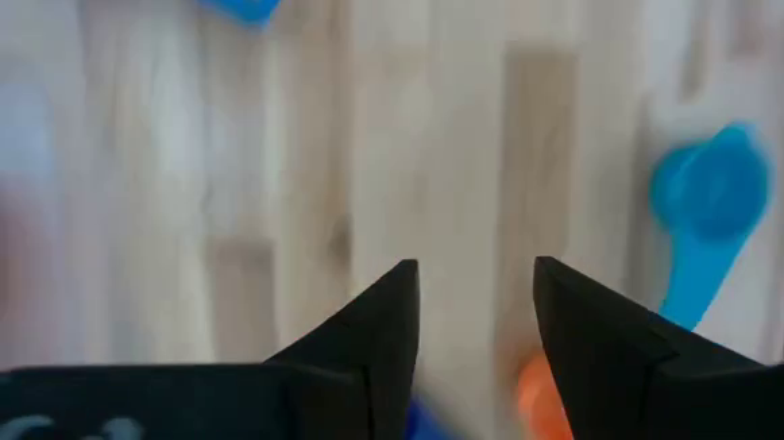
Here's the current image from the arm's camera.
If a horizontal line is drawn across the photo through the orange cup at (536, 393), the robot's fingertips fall above it.
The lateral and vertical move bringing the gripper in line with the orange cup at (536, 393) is 2in to the right and 5in down.
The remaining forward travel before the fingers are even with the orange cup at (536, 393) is 4in.
